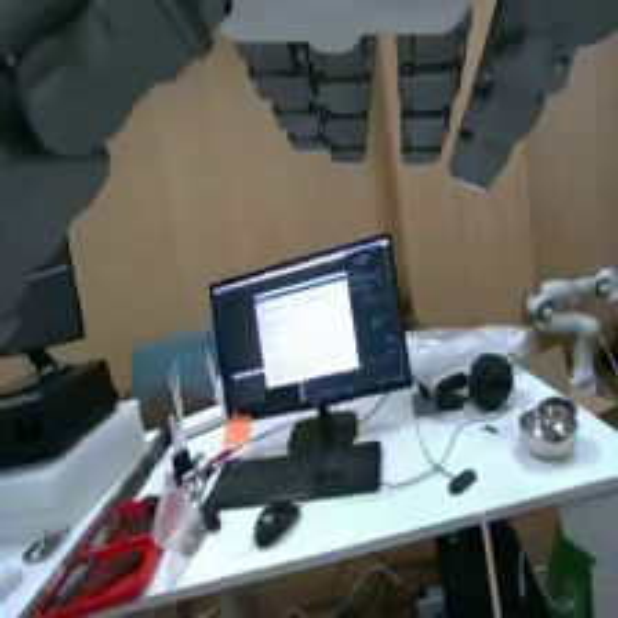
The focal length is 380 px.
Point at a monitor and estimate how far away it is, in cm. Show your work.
Pixel: (310, 332)
Edge pixels: (220, 357), (403, 331)
Size in pixels = sqrt((403 - 220)**2 + (357 - 331)**2) = 185 px
Actual size ~ 53.3 cm
Distance = focal length * actual size / size in pixels = 380 * 53.3 / 185 = 109.5 cm
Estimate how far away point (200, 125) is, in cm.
267.9
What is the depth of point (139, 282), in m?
2.78
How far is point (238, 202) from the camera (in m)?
2.73
